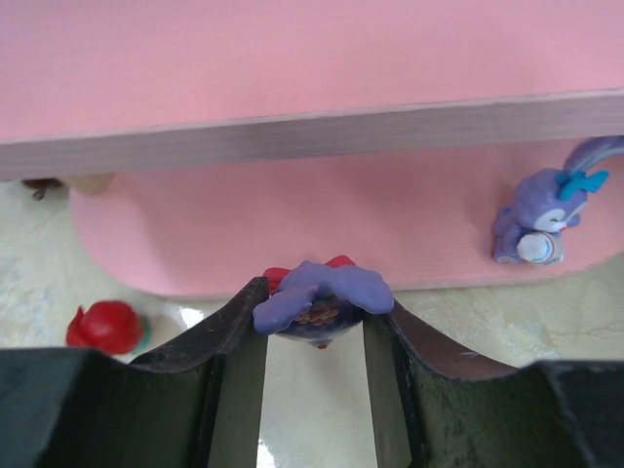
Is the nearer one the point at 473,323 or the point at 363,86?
the point at 363,86

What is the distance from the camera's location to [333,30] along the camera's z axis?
80mm

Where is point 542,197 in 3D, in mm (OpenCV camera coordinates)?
(107, -21, 184)

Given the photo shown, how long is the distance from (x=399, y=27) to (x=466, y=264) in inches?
6.90

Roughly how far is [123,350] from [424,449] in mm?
210

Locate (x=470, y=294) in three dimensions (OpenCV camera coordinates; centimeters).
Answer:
(9.8, 3.6, 24.9)

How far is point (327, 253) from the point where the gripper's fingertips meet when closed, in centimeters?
9.0

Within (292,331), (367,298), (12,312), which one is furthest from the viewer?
(12,312)

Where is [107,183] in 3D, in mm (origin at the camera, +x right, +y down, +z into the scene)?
(-148, -39, 266)

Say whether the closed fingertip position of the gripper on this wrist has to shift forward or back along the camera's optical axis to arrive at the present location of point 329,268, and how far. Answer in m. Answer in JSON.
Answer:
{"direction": "back", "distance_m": 0.029}

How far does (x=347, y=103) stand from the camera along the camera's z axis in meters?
0.07

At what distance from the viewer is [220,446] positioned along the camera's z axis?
0.07m

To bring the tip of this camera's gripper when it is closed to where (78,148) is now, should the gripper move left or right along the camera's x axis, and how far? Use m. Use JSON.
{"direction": "left", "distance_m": 0.051}

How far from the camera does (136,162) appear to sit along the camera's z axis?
0.287 ft

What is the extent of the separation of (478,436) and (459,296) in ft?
0.70

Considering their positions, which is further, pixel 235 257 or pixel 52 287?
pixel 52 287

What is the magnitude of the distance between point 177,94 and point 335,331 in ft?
0.28

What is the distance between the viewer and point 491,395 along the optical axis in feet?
0.14

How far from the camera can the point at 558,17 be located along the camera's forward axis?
7.6 cm

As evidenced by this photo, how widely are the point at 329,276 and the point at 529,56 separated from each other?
0.07 meters

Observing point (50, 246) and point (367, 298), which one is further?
point (50, 246)

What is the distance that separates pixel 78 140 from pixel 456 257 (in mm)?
203

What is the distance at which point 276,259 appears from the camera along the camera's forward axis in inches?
9.43

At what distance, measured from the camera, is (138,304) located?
0.874 feet

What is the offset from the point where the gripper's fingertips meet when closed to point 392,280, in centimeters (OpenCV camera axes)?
(4.5, 0.6, 8.0)

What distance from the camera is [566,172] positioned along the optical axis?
0.17 metres

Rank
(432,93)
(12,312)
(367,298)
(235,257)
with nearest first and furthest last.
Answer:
(432,93) → (367,298) → (235,257) → (12,312)
